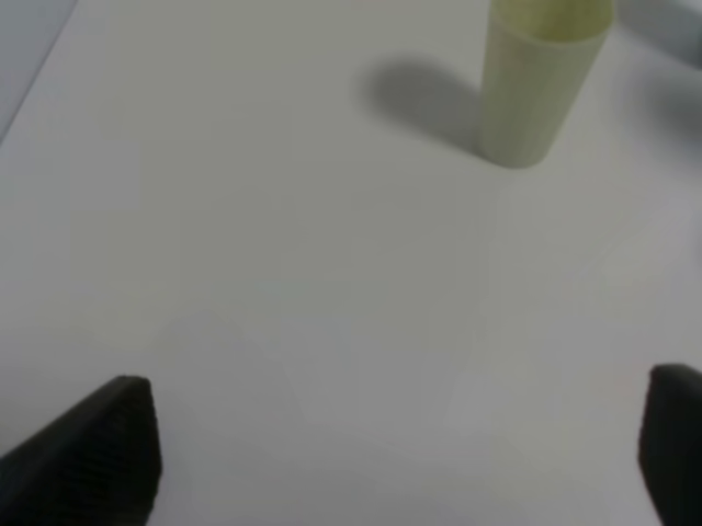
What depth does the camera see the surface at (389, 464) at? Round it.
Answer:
12 in
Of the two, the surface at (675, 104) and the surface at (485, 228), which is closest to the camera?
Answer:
the surface at (485, 228)
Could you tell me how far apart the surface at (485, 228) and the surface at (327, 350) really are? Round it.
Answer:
5 in
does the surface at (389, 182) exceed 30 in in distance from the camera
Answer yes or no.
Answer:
no
